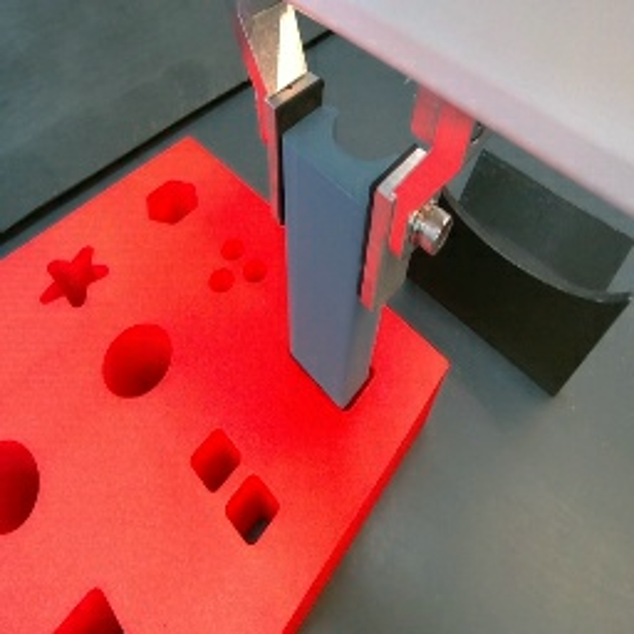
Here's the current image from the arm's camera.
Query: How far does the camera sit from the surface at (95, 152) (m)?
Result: 0.346 meters
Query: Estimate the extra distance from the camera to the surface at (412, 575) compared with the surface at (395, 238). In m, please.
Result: 0.093 meters
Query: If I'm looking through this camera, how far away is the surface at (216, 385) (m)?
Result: 0.195 meters
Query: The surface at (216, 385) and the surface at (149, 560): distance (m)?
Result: 0.065 meters
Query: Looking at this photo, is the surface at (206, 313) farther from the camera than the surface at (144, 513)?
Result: yes
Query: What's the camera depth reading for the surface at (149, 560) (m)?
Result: 0.156 meters
